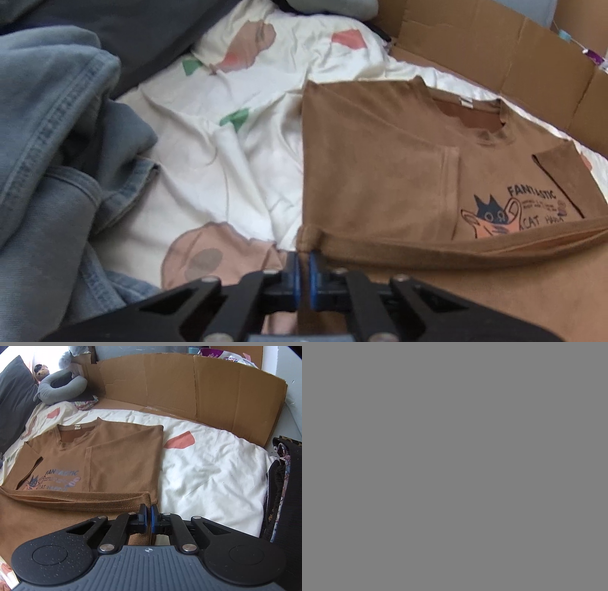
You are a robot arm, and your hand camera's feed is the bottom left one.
Can you tell if the flattened brown cardboard sheet near <188, 387> is closer to the camera than point <242, 396>? Write 1 for yes and 0 for no.
0
What distance is the grey U-shaped neck pillow near <59, 389> from the camera at (inches)? A rough figure will do.
19 inches
Looking at this photo, is point <208, 392> or point <213, 485> farther from where the picture was taken?
Point <208, 392>
